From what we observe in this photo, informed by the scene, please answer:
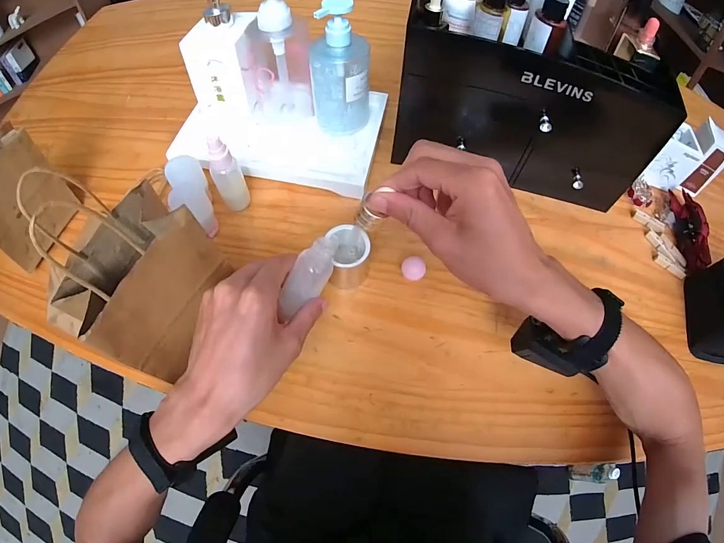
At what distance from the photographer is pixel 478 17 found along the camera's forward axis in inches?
10.58

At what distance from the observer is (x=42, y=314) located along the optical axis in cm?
33.8

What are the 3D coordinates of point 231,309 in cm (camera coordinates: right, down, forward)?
(-9.0, 2.7, 25.5)

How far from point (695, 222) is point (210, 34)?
66.8 cm

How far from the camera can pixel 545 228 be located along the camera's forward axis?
1.362 ft

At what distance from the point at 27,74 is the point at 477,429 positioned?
2.319 meters

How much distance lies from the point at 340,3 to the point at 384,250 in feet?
0.844

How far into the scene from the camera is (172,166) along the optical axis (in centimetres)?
34.8

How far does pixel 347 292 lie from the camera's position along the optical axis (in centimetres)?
38.1

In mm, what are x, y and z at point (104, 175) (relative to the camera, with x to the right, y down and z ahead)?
(-355, -129, 431)

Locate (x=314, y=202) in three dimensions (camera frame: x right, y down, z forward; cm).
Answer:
(-5.3, -7.7, 41.9)

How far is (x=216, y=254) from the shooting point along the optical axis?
11.78 inches

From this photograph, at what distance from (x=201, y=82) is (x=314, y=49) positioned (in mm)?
144

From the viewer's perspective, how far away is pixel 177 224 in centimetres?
24.0

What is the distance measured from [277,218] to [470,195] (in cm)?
24.4

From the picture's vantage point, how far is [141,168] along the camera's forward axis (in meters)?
0.438

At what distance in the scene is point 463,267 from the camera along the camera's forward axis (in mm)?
248
